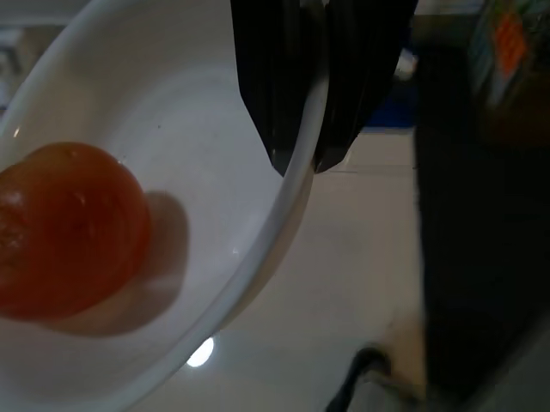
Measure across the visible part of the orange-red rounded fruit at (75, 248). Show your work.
True size ≈ 6.3 cm
Edges: (75, 142), (75, 313)
Size in pixels = 313 − 142 = 171 px
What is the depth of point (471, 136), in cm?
96.8
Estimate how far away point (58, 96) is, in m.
0.17
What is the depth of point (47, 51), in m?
0.17
